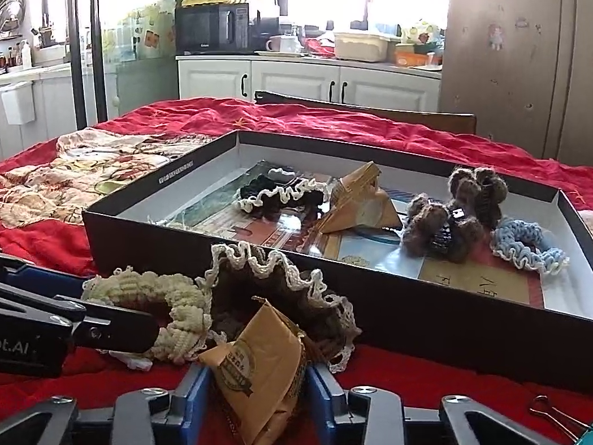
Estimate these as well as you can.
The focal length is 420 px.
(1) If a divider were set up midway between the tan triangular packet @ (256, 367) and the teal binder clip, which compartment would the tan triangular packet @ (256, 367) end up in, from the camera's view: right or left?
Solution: left
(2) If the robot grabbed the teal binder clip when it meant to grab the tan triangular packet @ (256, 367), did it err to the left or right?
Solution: right
